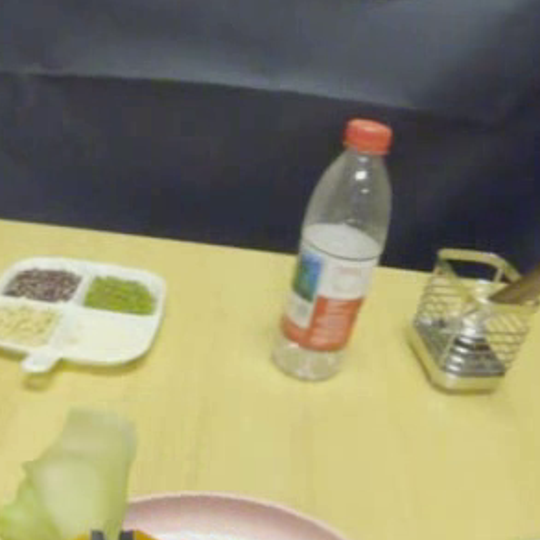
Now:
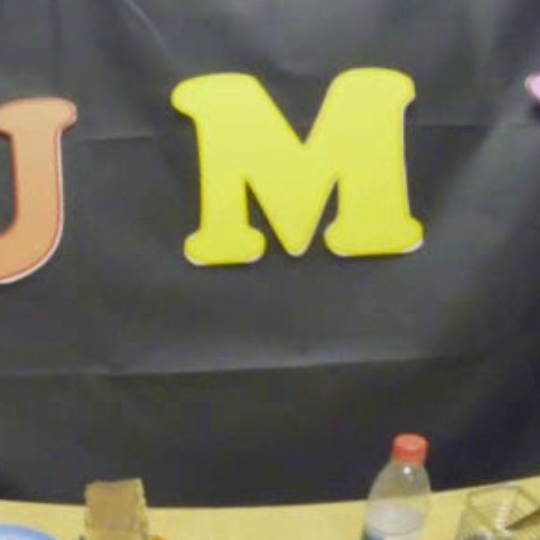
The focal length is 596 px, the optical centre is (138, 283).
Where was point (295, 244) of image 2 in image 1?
out of view
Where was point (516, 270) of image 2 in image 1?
[523, 45]
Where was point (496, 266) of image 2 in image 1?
[500, 33]
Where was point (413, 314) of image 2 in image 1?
[399, 61]
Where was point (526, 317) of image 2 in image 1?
[526, 103]
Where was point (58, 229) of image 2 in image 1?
out of view
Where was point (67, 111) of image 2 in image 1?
out of view
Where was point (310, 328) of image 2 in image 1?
[279, 54]
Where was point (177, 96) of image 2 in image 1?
out of view
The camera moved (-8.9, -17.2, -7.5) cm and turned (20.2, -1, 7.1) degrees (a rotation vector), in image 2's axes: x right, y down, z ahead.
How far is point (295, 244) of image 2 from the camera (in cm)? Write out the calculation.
In image 1: out of view, so can't triangulate
Depth by eye ≈ 83.7 cm
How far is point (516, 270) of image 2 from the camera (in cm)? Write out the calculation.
In image 1: (523, 45)
Lens distortion: too large to triangulate
Depth by eye ≈ 78.9 cm
